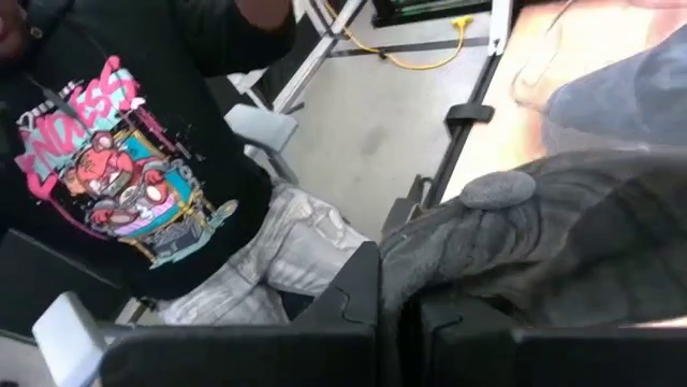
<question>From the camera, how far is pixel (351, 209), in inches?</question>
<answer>63 inches</answer>
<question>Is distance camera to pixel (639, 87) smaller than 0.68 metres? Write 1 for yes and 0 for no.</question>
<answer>1</answer>
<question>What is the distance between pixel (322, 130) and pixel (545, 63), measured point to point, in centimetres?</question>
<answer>166 centimetres</answer>
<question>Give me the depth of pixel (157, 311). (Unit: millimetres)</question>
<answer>709 millimetres</answer>
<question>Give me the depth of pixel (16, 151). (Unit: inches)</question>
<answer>19 inches</answer>
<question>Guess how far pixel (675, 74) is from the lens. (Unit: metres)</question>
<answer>0.26 metres</answer>
